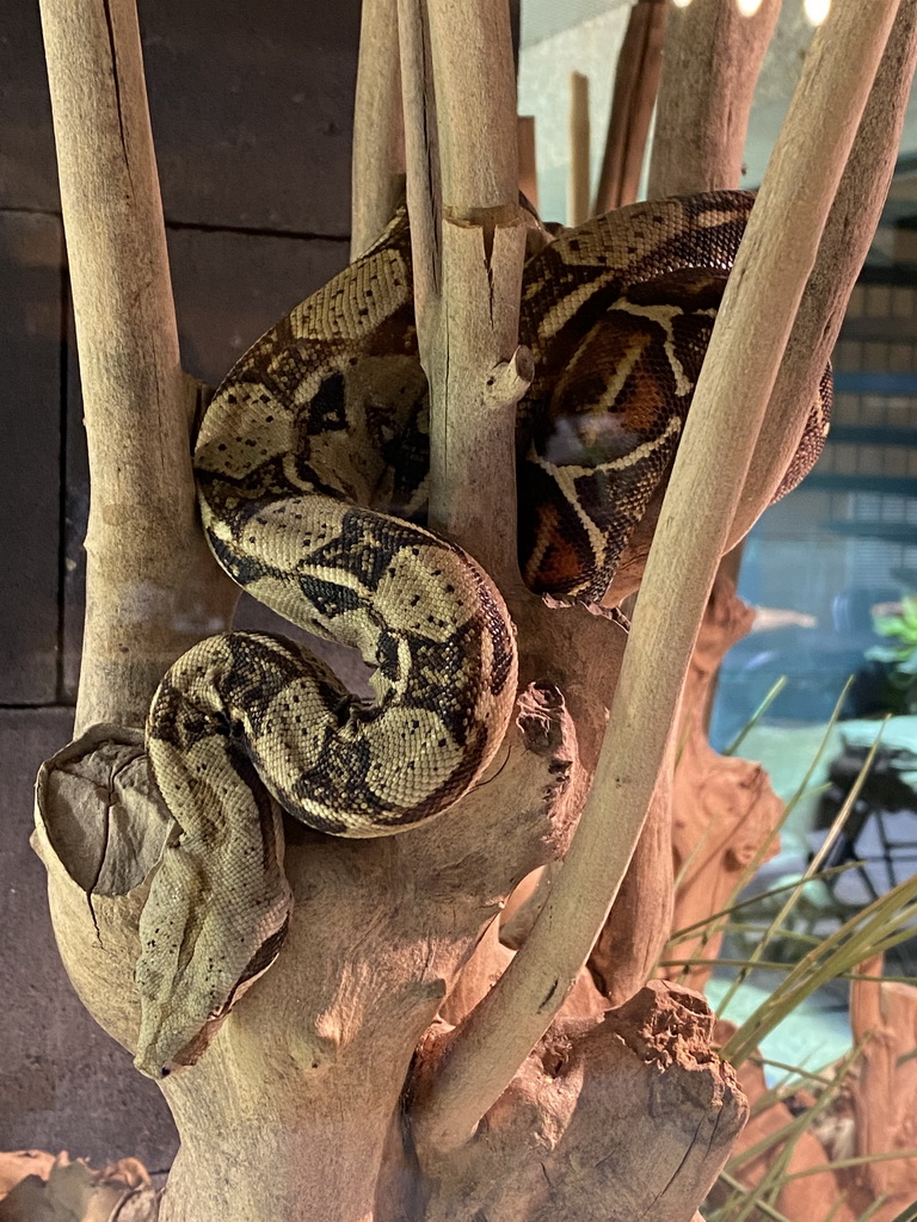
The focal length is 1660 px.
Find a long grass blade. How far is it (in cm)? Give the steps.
Position in the image: (811, 865)
Endpoints: (722, 1014), (881, 723)
Size in the image = √((881 − 722)² + (1014 − 723)²) = 332 px
Real size ≈ 22.1 cm
Depth = focal length × real size / size in the image = 1660 × 22.1 / 332 = 110.5 cm
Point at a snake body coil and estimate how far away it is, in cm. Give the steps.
Position in the image: (394, 576)
Endpoints: (143, 1066), (645, 204)
Size in the image = √((645 − 143)² + (1066 − 204)²) = 998 px
Real size ≈ 49.9 cm
Depth = focal length × real size / size in the image = 1660 × 49.9 / 998 = 83.0 cm
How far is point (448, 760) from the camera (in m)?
0.775
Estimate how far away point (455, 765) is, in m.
0.775
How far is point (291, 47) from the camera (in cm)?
103.4
